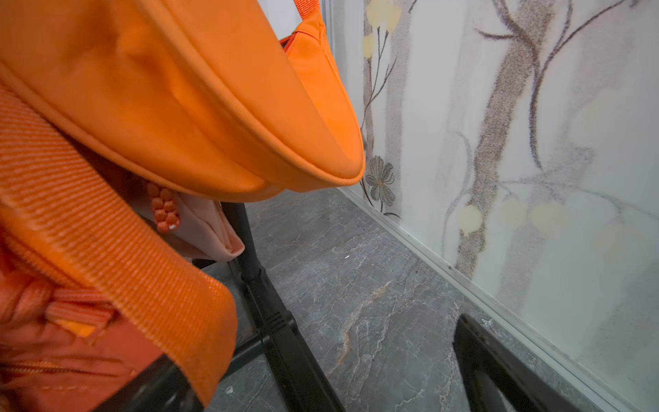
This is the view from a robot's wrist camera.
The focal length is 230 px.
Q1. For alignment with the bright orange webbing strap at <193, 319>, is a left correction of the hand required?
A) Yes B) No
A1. A

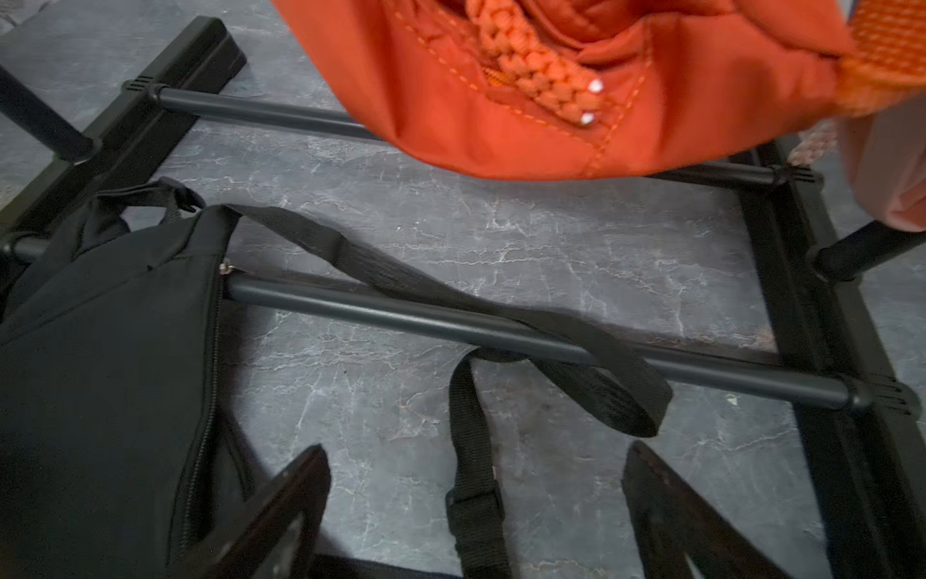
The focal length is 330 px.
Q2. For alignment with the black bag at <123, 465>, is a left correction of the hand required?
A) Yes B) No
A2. A

